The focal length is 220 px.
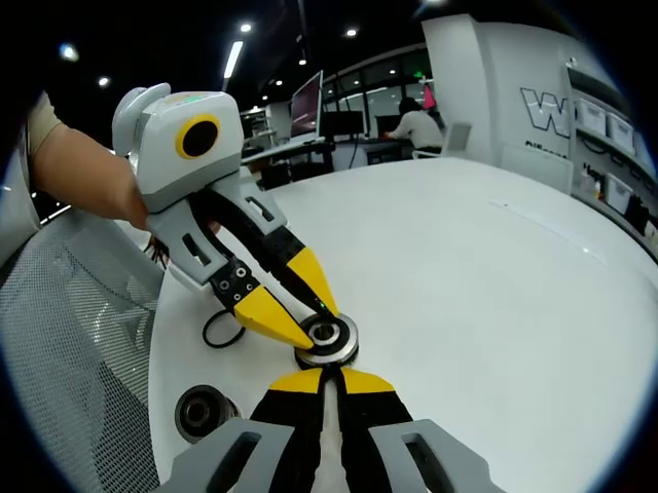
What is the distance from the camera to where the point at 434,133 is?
62.55 inches

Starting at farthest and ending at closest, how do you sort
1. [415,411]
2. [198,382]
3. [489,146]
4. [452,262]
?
[489,146], [452,262], [198,382], [415,411]

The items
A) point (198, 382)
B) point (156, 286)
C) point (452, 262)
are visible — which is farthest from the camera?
point (156, 286)

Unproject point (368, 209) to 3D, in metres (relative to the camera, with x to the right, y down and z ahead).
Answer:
(0.060, -0.084, 0.343)

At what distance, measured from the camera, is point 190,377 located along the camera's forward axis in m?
0.122

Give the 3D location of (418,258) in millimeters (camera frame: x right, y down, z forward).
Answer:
(91, -2, 215)

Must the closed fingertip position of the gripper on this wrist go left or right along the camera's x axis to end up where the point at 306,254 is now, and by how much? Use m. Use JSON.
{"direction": "left", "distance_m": 0.020}

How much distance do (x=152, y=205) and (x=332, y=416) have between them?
160mm

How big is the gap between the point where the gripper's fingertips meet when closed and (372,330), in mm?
37

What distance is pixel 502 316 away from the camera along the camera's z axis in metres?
0.133

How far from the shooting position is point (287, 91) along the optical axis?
11.863 feet

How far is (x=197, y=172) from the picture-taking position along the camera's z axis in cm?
10.2

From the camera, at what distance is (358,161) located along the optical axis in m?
1.861

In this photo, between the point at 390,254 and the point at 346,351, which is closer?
the point at 346,351

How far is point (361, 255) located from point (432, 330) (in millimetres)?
116

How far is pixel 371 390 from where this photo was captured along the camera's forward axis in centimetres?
8.2

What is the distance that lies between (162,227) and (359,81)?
426.0 cm

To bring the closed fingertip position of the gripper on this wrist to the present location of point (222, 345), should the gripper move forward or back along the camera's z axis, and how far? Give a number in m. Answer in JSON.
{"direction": "forward", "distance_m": 0.022}

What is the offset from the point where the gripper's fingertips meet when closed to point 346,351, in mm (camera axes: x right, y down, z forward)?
(5, -8, -7)

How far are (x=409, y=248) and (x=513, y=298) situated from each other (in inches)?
5.05

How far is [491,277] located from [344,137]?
100.68 inches

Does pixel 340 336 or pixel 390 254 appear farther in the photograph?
pixel 390 254

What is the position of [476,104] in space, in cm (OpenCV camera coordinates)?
(140.8, -152.3, 133.4)

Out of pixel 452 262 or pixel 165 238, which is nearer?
pixel 165 238

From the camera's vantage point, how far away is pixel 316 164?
2217mm

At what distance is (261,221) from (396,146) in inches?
80.78

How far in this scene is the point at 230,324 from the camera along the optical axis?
0.551ft
